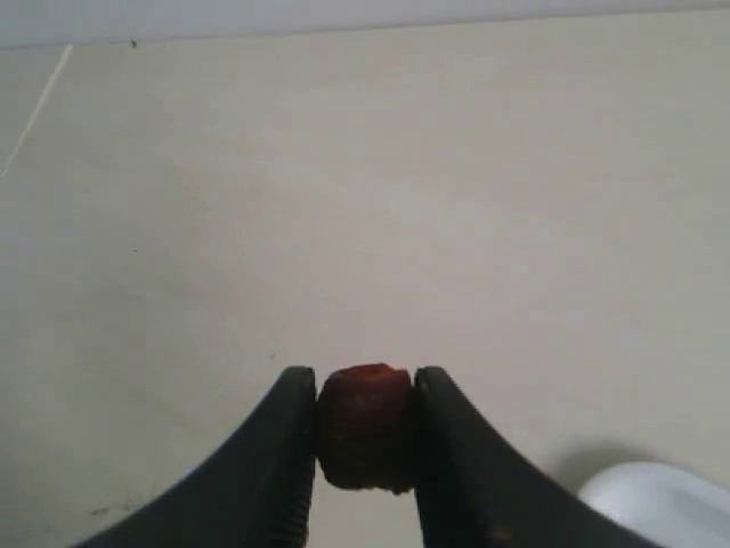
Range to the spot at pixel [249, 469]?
Estimated at 3.1 inches.
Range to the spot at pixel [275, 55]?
Estimated at 16.9 inches.
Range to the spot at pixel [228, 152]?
Estimated at 16.5 inches.
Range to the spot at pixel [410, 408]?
Estimated at 4.0 inches.
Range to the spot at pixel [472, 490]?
Estimated at 2.9 inches.
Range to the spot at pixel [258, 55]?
Estimated at 17.4 inches.
